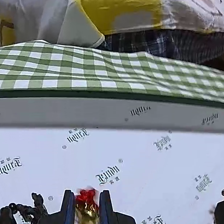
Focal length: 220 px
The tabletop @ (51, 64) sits 10.4 inches from the camera.
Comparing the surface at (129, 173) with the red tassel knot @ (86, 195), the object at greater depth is the surface at (129, 173).
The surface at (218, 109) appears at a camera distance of 7.5 inches.
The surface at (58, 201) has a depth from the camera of 5.1 inches.
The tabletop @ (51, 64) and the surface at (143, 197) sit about 7.6 inches from each other.
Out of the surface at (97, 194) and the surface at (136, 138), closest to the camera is the surface at (97, 194).
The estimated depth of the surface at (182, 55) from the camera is 25.0 inches.
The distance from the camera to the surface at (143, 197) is 5.6 inches.
